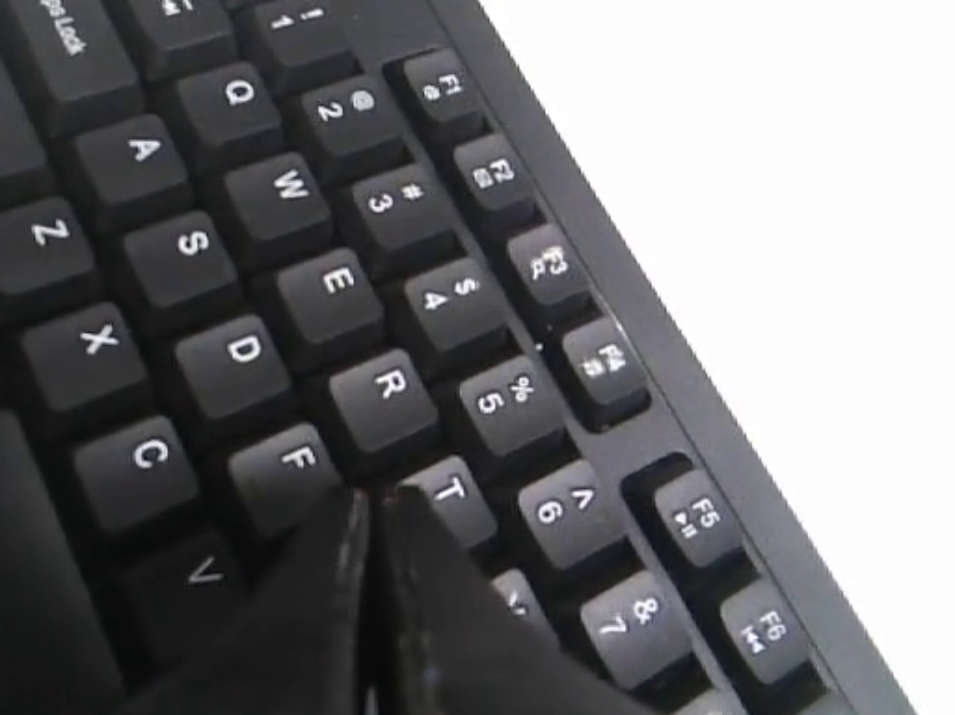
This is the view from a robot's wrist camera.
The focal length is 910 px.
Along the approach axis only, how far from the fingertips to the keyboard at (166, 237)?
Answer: Approximately 3.9 centimeters
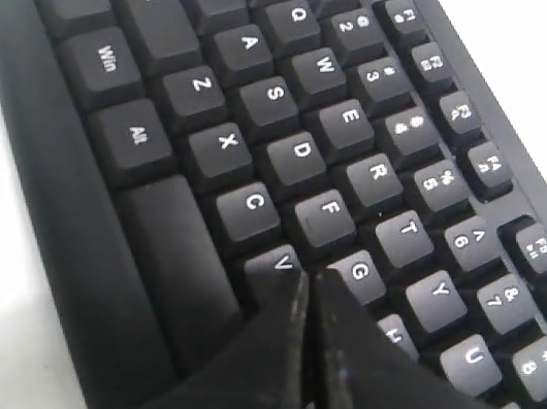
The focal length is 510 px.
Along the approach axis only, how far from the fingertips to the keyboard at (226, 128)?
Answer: Approximately 3.8 centimeters
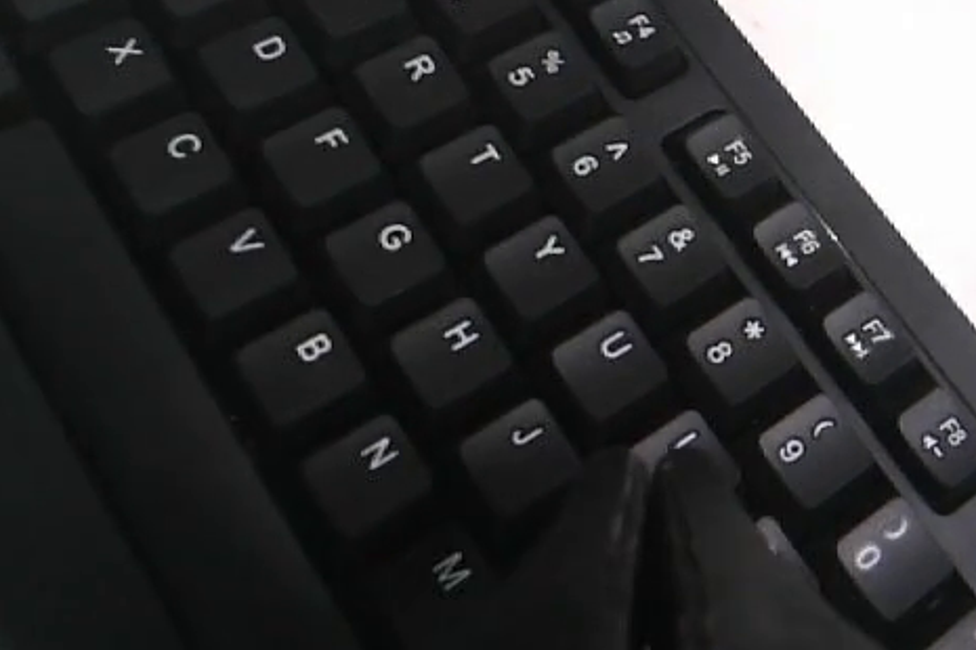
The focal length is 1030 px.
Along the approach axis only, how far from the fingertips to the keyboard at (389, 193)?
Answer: Approximately 5.7 centimeters
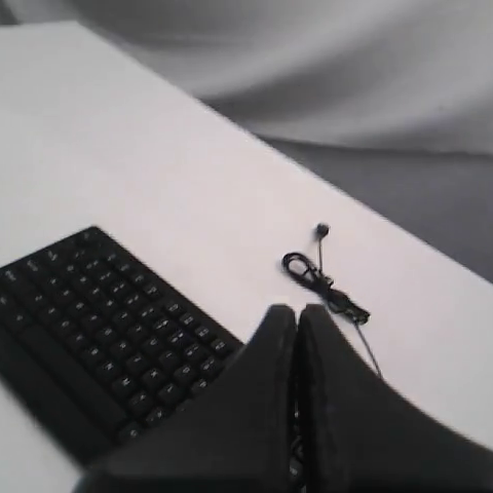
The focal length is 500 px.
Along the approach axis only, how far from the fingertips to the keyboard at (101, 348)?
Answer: Approximately 24.5 centimeters
